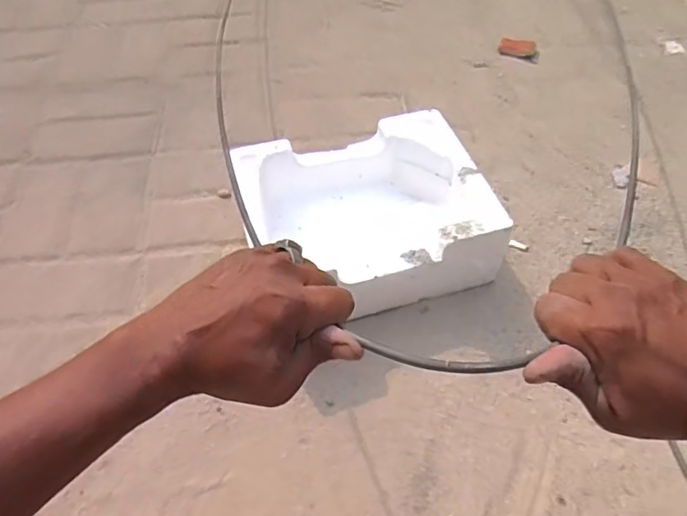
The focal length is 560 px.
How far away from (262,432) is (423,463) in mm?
181

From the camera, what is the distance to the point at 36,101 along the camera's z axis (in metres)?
0.949

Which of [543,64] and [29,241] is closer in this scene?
[29,241]

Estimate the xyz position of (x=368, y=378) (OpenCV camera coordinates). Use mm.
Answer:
(30, 143, 673)

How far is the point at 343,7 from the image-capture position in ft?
3.739

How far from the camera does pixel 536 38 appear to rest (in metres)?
1.057

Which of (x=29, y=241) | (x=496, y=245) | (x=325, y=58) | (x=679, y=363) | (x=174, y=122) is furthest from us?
(x=325, y=58)

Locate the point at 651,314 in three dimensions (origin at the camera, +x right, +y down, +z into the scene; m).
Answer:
(0.163, 0.030, 0.299)

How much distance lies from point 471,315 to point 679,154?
0.457m

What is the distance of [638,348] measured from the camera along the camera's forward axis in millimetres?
291

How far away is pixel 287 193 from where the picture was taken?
78.2cm

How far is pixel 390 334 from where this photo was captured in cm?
72.3

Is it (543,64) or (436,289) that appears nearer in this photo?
(436,289)

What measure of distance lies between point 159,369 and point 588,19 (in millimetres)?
1082

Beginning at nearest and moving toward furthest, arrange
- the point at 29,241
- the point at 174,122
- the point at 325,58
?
the point at 29,241 < the point at 174,122 < the point at 325,58

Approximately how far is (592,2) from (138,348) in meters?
1.129

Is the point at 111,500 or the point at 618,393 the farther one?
the point at 111,500

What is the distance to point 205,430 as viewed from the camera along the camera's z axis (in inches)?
25.17

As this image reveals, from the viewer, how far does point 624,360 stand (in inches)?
11.46

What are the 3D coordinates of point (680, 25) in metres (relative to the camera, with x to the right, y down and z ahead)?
(0.649, -0.449, 1.089)

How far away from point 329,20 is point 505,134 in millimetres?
444

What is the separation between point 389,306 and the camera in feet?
2.344

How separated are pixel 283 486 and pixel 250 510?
4.1cm
